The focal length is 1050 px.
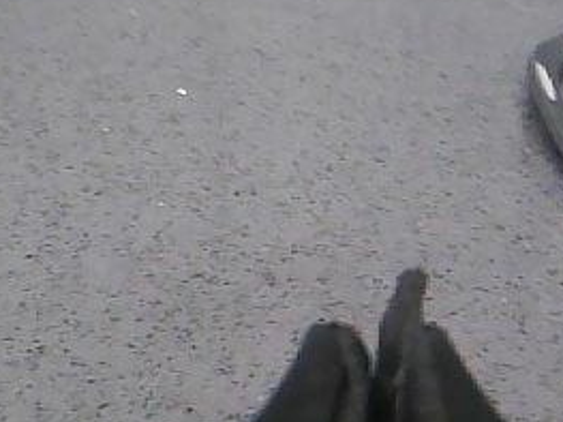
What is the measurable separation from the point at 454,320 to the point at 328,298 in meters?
0.05

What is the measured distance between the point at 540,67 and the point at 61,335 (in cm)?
26.1

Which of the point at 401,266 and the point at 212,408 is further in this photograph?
the point at 401,266

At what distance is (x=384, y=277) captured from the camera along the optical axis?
1.340ft

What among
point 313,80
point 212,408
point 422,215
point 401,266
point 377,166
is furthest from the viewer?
point 313,80

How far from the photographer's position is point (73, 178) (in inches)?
18.77

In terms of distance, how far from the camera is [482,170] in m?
0.47

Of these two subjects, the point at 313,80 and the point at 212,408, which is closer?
the point at 212,408

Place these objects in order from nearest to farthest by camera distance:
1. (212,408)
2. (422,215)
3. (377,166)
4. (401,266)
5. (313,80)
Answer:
1. (212,408)
2. (401,266)
3. (422,215)
4. (377,166)
5. (313,80)

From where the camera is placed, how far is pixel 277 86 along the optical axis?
1.783 feet

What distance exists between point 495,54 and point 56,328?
0.961 ft

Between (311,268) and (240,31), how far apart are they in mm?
227

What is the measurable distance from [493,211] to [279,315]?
0.11 metres

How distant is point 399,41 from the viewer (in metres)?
0.58

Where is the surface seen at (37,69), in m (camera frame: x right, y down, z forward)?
(-0.128, -0.075, 0.567)

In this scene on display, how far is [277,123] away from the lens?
0.51 meters

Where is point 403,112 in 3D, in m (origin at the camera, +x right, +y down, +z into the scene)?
(0.060, -0.049, 0.516)

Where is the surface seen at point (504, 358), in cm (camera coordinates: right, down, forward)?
(7.9, 5.2, 36.8)

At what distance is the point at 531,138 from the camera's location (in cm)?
49.2

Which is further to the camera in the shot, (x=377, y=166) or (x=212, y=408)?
(x=377, y=166)

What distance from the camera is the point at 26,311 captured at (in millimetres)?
401

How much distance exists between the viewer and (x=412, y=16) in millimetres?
612
